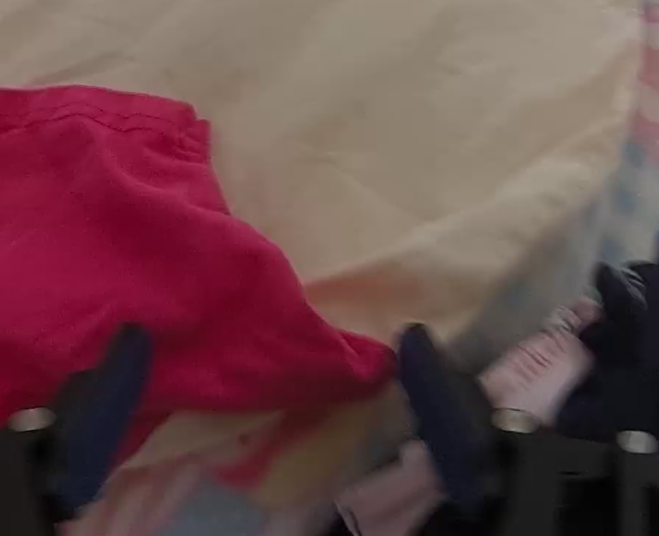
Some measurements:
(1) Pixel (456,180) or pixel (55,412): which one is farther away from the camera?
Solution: pixel (456,180)
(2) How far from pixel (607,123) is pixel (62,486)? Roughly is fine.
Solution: 26 cm
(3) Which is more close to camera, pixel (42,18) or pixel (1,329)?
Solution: pixel (1,329)
